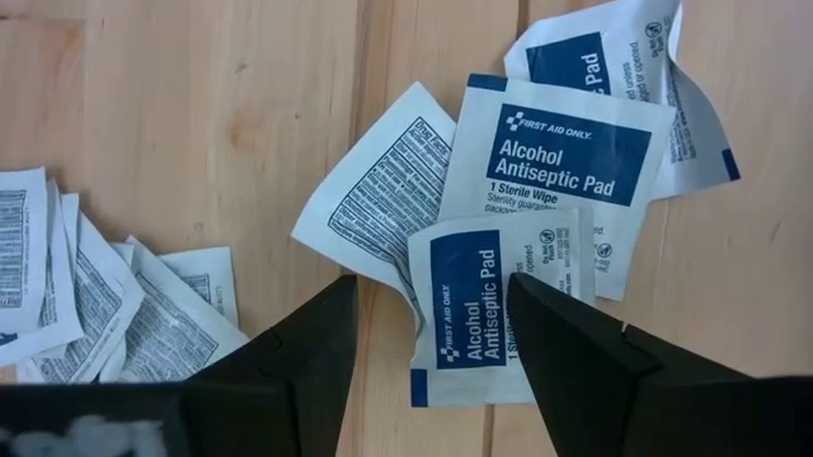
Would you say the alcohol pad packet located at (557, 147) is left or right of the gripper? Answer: I'm going with right.
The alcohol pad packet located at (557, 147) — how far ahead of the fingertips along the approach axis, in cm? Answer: Approximately 0.8 cm.
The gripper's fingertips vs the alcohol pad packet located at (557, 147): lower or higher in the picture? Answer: In the picture, the gripper's fingertips appear lower than the alcohol pad packet located at (557, 147).
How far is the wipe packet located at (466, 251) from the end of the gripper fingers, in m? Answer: 0.014 m from the fingertips.
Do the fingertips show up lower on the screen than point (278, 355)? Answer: No.
